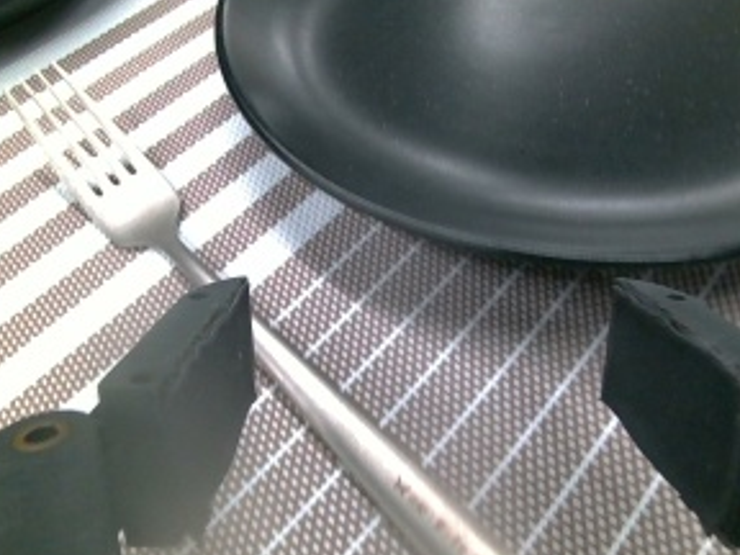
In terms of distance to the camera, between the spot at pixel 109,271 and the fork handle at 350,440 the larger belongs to the spot at pixel 109,271.
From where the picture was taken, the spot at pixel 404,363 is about 13.2 cm away.
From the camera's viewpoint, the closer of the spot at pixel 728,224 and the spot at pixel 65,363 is the spot at pixel 728,224.
